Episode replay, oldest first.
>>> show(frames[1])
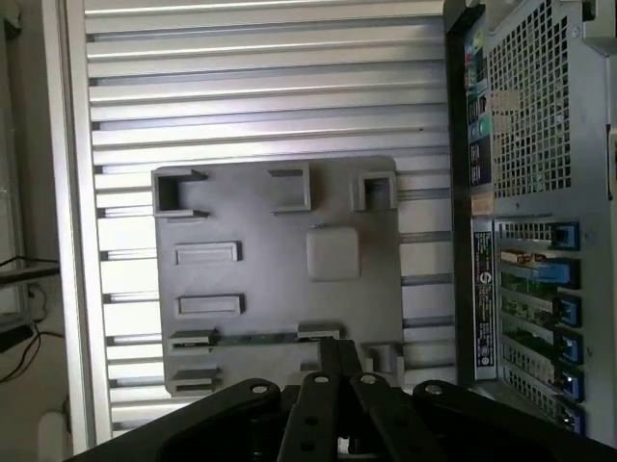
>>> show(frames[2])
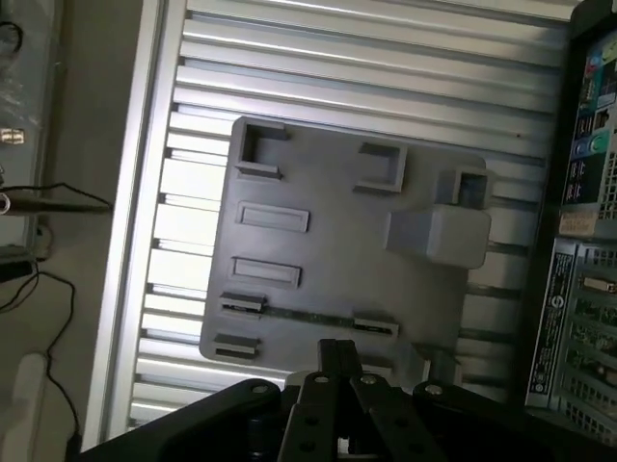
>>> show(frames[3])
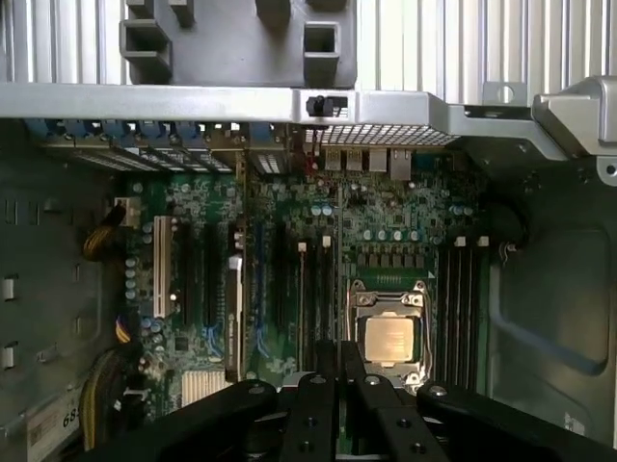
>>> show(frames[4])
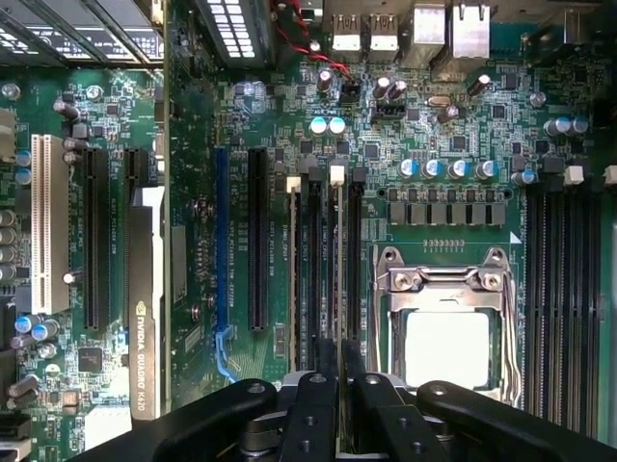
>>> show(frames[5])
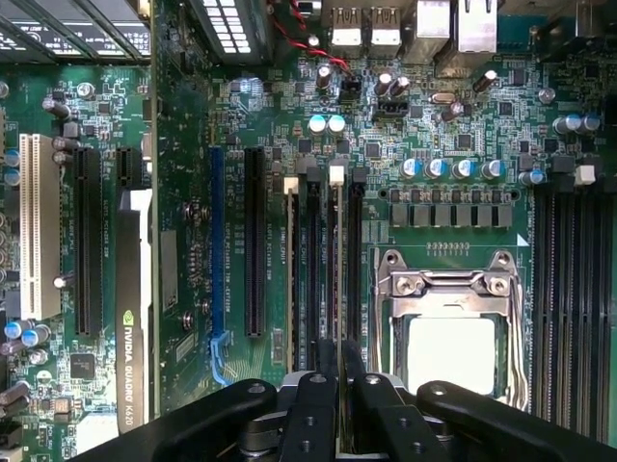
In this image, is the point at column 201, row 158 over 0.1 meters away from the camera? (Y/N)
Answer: Y
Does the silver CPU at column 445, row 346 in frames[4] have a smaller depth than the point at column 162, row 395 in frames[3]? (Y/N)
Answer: Y
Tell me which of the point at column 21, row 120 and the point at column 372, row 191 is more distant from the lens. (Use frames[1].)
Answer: point at column 21, row 120
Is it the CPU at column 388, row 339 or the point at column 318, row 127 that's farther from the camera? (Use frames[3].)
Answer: CPU at column 388, row 339
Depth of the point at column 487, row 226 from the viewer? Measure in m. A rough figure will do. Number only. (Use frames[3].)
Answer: 0.34
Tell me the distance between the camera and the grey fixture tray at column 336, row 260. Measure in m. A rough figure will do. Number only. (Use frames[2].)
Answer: 0.32
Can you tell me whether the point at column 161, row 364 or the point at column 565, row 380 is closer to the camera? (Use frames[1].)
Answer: point at column 565, row 380
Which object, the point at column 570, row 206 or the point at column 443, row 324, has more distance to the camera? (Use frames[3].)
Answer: point at column 443, row 324
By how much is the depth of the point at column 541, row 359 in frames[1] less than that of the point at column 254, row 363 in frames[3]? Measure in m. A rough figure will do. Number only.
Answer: 0.07
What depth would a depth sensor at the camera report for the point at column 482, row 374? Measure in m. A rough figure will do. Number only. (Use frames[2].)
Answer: 0.33
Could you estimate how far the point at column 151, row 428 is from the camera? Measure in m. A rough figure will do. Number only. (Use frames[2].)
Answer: 0.08
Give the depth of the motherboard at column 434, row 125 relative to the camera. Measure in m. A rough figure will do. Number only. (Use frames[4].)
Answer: 0.20
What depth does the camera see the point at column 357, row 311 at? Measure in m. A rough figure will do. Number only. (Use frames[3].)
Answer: 0.33
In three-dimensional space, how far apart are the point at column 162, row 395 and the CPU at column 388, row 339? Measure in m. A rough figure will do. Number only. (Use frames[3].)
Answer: 0.21
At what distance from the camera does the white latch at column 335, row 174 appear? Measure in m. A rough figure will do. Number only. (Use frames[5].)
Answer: 0.17
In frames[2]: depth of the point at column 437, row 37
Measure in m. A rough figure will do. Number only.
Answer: 0.33
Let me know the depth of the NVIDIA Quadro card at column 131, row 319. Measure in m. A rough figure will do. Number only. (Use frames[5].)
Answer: 0.12
